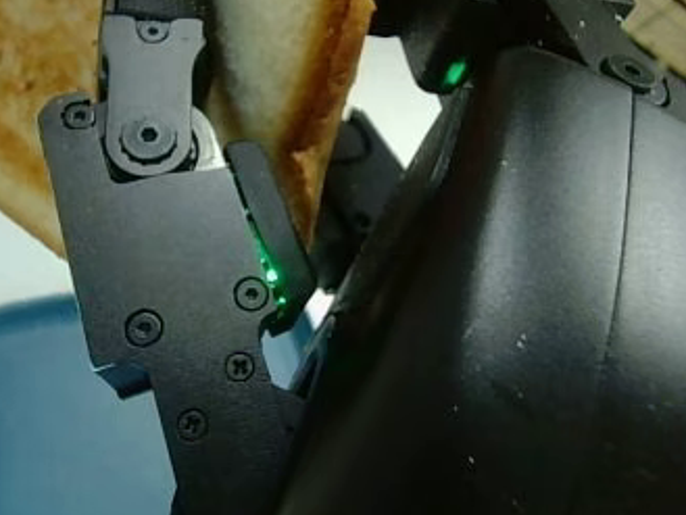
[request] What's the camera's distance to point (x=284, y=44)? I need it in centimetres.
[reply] Looks like 9.3 cm.
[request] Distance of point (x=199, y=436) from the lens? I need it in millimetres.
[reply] It's about 69 mm away.
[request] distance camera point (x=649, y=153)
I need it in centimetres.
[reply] Estimated at 7.4 cm.
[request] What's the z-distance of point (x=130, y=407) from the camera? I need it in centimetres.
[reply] 25.1 cm or so.
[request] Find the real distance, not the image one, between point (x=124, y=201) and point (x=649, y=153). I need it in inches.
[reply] About 2.4 in.
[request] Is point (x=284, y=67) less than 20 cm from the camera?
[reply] Yes.
